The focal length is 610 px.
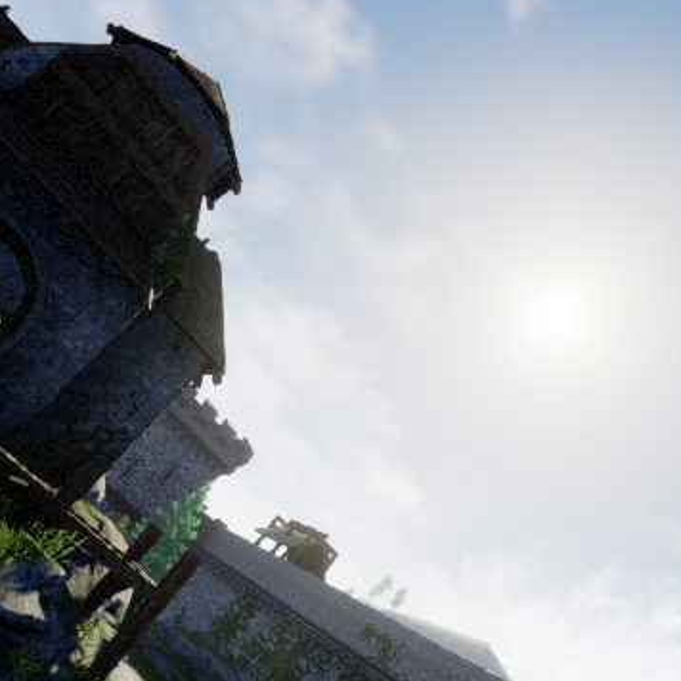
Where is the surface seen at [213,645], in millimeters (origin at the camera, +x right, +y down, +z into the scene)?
(-7785, 18463, 34419)

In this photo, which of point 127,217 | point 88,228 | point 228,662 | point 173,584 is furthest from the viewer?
point 228,662

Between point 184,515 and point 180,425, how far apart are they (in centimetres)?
988

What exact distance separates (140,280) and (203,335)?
4503 mm

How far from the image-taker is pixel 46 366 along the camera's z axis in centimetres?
1363

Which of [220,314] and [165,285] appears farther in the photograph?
[220,314]

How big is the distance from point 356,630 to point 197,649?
936cm

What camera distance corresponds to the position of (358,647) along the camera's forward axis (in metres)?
32.1

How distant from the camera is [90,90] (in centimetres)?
1484

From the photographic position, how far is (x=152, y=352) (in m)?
18.0

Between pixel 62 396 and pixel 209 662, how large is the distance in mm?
23310

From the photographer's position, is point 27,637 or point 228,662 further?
point 228,662

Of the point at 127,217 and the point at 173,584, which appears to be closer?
the point at 173,584

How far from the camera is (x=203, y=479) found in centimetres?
5157

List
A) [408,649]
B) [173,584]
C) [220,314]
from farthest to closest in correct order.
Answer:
[408,649]
[220,314]
[173,584]

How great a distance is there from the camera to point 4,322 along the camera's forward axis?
1377cm

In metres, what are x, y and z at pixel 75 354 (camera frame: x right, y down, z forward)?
(-6.38, 0.38, 14.00)

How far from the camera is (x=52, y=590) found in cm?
1078

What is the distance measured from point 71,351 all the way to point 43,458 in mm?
4182

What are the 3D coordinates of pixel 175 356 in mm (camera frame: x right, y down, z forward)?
(-5190, 563, 18413)

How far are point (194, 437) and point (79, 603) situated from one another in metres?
37.7

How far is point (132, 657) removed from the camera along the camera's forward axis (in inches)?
1159

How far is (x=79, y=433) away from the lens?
16663 millimetres
